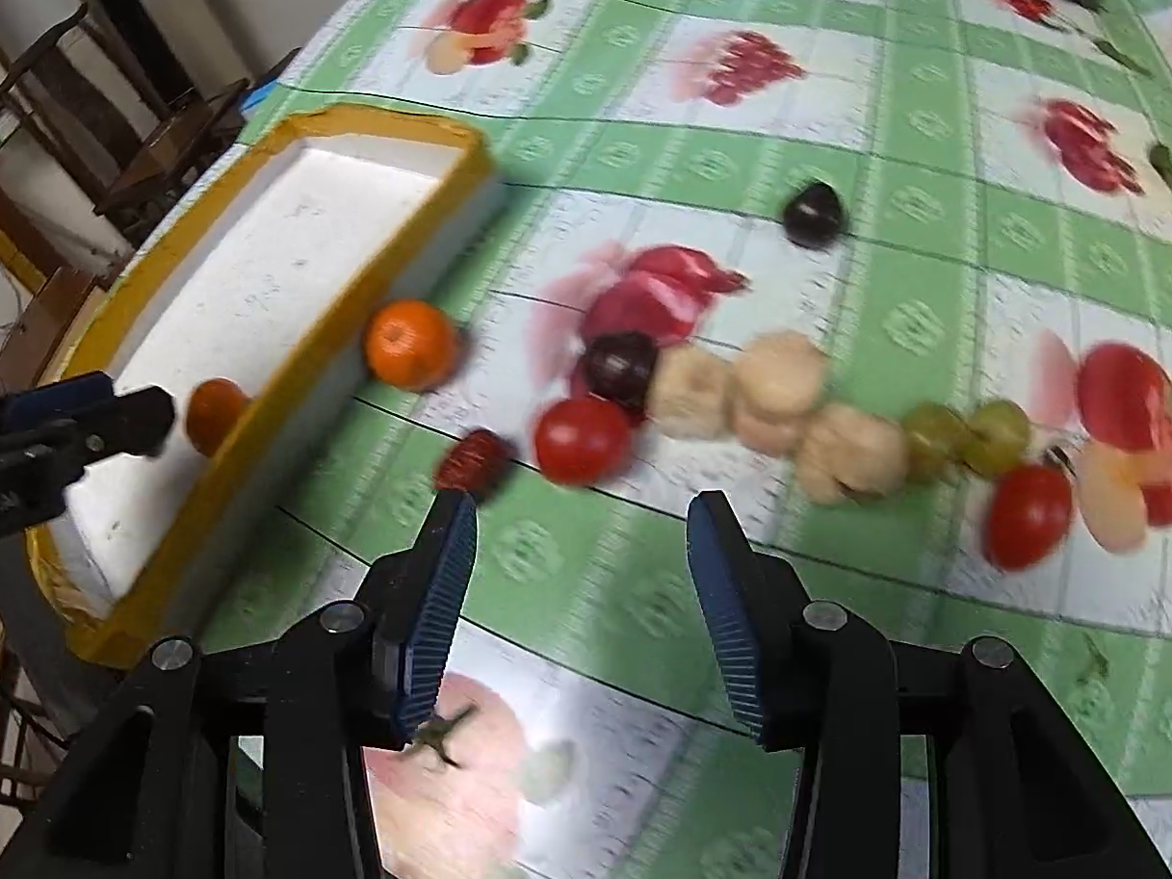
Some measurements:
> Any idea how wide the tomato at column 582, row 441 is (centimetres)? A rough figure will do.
around 3 centimetres
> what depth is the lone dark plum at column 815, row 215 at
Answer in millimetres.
around 219 millimetres
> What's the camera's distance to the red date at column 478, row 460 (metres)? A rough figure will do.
around 0.19 metres
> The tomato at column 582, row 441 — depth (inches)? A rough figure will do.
around 7 inches
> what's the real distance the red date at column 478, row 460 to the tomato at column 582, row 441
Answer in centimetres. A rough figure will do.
around 4 centimetres
